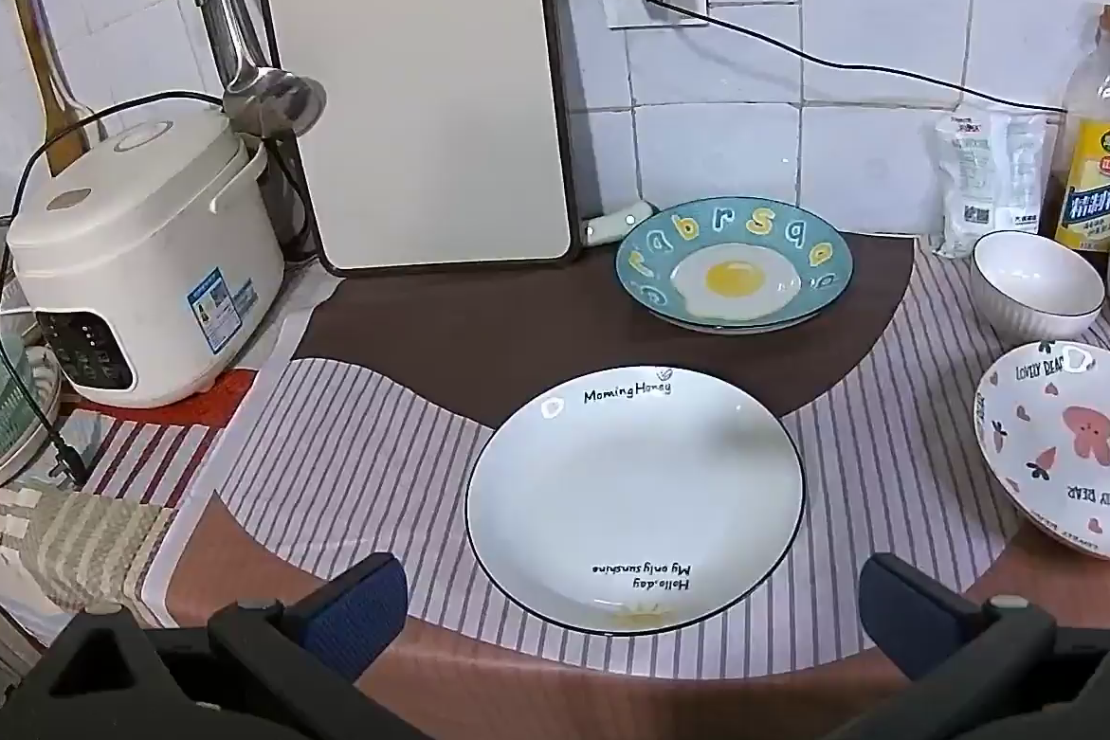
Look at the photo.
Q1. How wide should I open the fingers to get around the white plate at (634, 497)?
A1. 0.211 m.

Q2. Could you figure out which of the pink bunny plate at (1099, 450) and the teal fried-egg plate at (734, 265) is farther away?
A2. The teal fried-egg plate.

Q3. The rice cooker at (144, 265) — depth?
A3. 0.483 m.

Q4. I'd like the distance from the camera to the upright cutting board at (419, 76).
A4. 0.569 m.

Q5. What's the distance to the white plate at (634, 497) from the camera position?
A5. 0.460 m.

